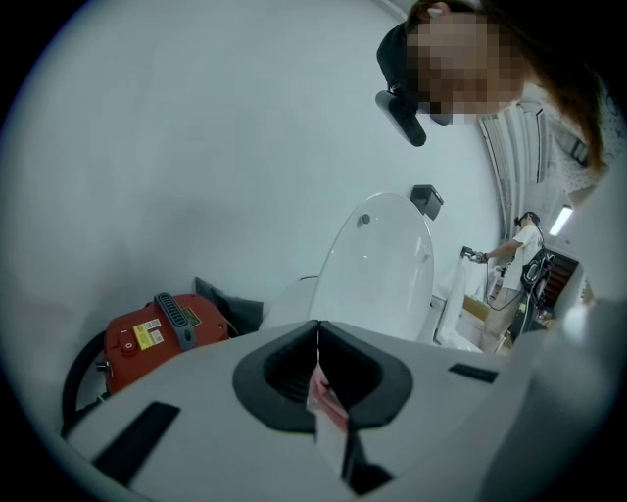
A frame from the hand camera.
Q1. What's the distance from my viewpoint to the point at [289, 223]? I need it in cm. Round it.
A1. 51

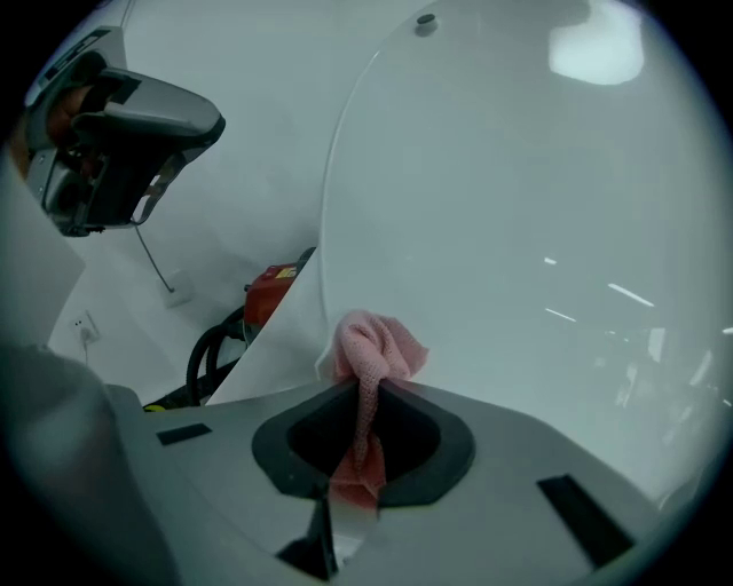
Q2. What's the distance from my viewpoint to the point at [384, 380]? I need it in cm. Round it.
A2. 9

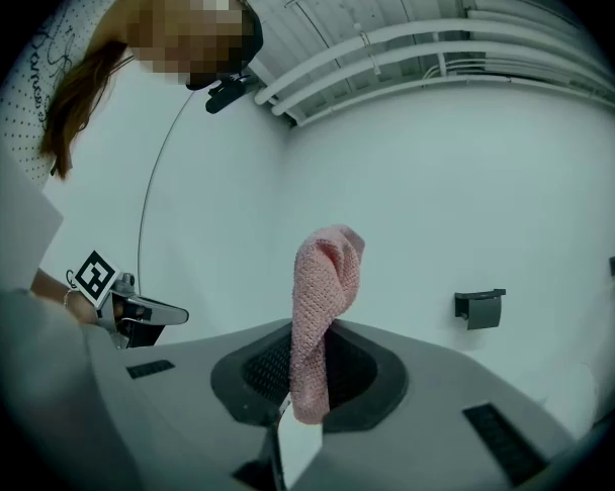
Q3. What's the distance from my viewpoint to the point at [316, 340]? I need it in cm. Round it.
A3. 8

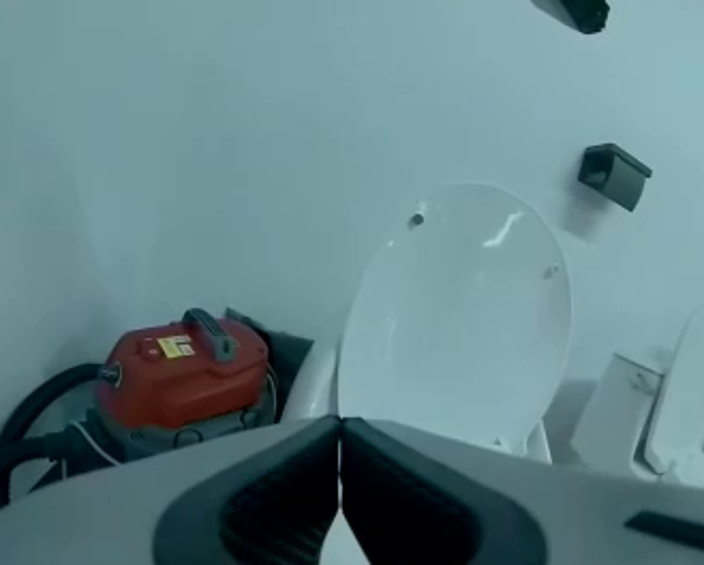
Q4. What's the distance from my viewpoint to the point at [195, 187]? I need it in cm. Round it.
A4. 74

